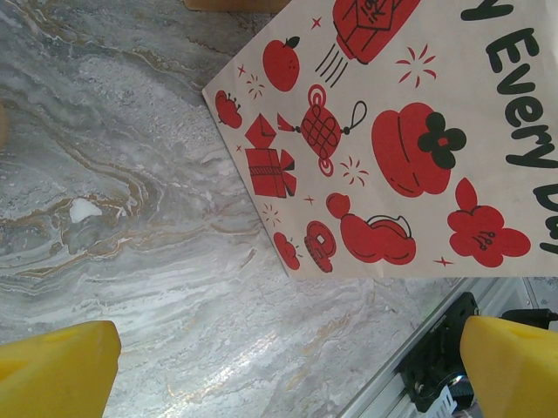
estimated depth of the spot at (289, 13) ... 229 mm.
point-to-point distance the spot at (493, 251)–the spot at (45, 189) ... 307 mm.
camera depth of the spot at (418, 30) ... 179 mm.
